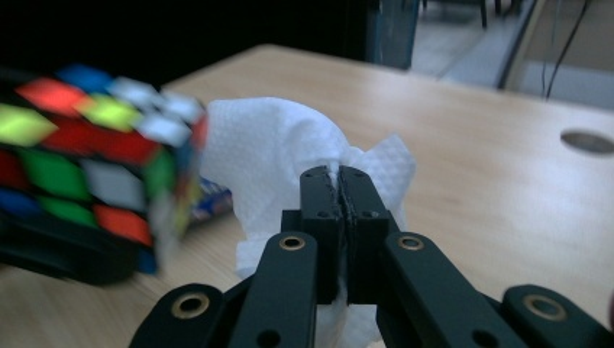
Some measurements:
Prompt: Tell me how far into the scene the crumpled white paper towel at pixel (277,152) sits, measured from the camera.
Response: 118 mm

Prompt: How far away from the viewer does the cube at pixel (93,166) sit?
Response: 92 mm

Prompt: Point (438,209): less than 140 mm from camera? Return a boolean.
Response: false

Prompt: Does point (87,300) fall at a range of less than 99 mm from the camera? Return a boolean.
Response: false

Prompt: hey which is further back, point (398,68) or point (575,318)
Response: point (398,68)

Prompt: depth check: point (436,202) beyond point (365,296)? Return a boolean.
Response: true

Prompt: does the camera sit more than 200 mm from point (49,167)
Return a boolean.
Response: false

